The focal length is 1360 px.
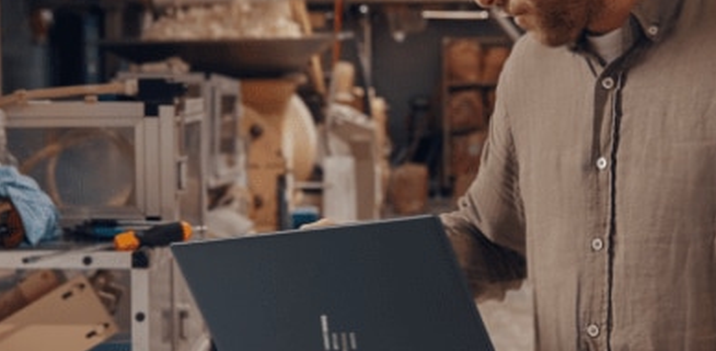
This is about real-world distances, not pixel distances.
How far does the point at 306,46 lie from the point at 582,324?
4.26 meters

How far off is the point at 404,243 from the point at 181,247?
244 millimetres

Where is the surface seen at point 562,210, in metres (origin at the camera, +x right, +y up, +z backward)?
(0.24, -0.04, -1.59)

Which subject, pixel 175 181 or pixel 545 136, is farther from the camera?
pixel 175 181

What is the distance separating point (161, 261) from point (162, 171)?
1.13 feet

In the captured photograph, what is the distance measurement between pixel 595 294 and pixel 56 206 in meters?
1.61

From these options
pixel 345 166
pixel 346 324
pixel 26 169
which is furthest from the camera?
pixel 345 166

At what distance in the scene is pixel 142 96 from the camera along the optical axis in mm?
2919

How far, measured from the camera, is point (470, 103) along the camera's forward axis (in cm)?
1276

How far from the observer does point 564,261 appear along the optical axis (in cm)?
159

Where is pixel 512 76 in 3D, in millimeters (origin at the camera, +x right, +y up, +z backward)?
(199, 128, -1743)

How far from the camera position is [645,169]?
4.92 feet

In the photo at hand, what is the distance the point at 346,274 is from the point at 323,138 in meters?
5.87

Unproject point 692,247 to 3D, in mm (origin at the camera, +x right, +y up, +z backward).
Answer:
(365, -78, -1465)

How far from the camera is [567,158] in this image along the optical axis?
5.22 ft

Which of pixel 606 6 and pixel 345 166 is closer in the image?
pixel 606 6

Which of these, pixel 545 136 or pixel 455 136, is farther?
pixel 455 136

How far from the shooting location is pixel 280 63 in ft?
19.9

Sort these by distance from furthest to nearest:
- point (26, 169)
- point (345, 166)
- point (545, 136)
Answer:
point (345, 166)
point (26, 169)
point (545, 136)

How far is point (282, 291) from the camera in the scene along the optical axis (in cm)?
137

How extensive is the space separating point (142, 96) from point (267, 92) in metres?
3.30

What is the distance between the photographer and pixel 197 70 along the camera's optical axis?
6229 mm

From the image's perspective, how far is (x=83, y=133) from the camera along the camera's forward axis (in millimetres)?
3088
